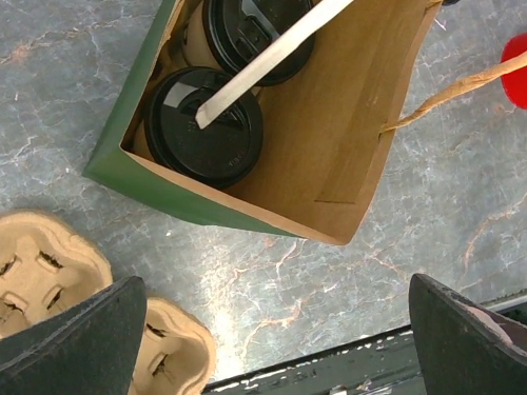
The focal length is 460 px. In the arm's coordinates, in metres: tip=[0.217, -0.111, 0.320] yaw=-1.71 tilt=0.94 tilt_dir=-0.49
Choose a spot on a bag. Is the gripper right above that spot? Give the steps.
Bag: at (303, 196)
Going straight down, the gripper lands at: (138, 241)
Error right in the picture ≈ 0.066 m
Error up in the picture ≈ 0.034 m
Picture right, in the arm's axes = (cos(yaw), sin(yaw)) = (cos(-1.71), sin(-1.71)) = (-0.139, -0.990)
Picture up, in the arm's axes = (-sin(yaw), cos(yaw)) = (0.990, -0.139)
Move = error right × picture right + error up × picture up = 0.066 × (-0.139, -0.990) + 0.034 × (0.990, -0.139) = (0.024, -0.070) m
Goal = tip + move = (0.217, -0.111) + (0.024, -0.070) = (0.241, -0.181) m
Distance to move = √(0.024² + (-0.070)²) = 0.074 m
Lined up (within 0.02 m)? 0.074 ≥ 0.02, so no
